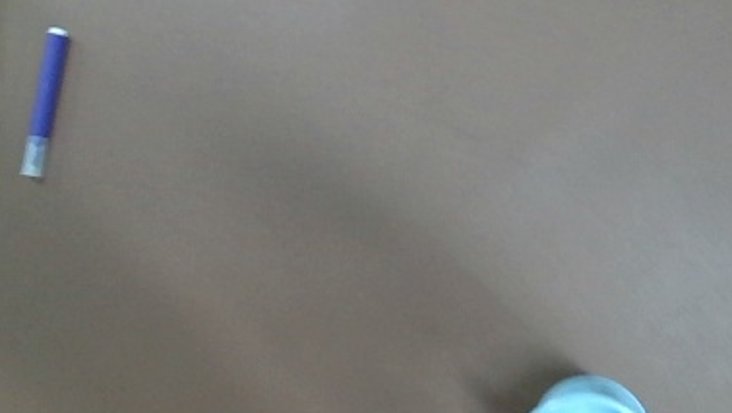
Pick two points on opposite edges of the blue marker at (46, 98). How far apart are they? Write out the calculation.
Physical size ~ 13.2 cm
Edge pixels: (31, 177), (60, 29)
Apparent size = sqrt((60 - 31)**2 + (177 - 29)**2) = 151 px
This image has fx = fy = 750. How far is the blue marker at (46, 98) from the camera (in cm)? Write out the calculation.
Depth = focal length * physical size / apparent size = 750 * 13.2 / 151 = 65.6 cm
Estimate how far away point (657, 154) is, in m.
0.54
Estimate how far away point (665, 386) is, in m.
0.52
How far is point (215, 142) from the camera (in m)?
0.62
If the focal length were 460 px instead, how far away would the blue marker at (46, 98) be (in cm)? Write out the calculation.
Depth = focal length * physical size / apparent size = 460 * 13.2 / 151 = 40.2 cm
